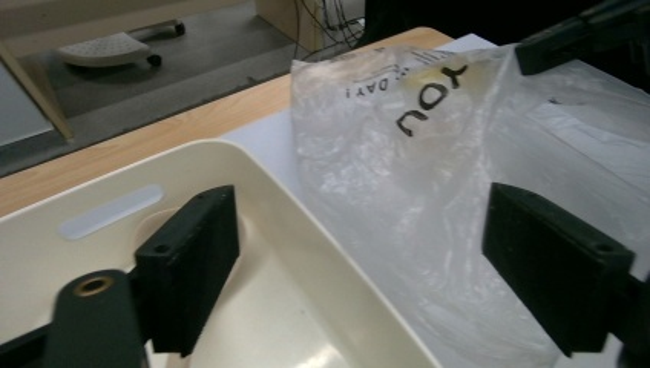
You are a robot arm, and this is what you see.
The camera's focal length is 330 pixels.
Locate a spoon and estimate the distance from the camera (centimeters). I'd need a view that shows the spoon, and this one doesn't.
What's the depth to the spot at pixel (62,137), in centimeters? Round it. I'd estimate 126 centimetres.
